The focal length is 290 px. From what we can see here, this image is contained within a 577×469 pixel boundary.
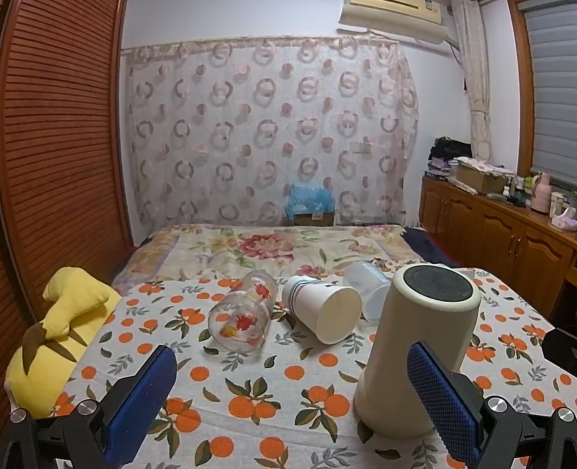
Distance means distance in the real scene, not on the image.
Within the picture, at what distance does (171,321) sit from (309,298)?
7.56 inches

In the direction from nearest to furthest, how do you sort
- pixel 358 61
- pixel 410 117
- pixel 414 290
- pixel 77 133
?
pixel 414 290
pixel 77 133
pixel 358 61
pixel 410 117

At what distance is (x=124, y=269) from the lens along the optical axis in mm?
961

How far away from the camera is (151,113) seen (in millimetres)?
1924

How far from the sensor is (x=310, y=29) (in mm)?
1827

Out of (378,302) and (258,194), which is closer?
(378,302)

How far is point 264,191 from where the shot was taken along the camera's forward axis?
222.2cm

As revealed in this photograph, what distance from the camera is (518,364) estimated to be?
0.785 feet

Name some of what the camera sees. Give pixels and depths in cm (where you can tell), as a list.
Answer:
- bed (247, 451): 18.1 cm
- cream cup (406, 328): 16.6 cm
- yellow plush toy (57, 335): 38.2 cm
- paper cup (324, 307): 29.1 cm
- glass (240, 319)
- clear plastic cup (366, 284)

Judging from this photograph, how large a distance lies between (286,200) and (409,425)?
212.9 cm

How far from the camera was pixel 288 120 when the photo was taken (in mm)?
2067

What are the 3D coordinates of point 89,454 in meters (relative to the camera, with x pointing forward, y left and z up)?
(0.039, 0.047, -0.049)

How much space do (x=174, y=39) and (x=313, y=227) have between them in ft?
6.112

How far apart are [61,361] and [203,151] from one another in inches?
76.63

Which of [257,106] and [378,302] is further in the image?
[257,106]

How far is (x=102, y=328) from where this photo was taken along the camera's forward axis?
1.047 feet

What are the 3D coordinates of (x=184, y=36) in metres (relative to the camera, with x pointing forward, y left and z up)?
(1.755, 0.818, 1.595)

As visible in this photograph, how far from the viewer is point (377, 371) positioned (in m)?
0.187
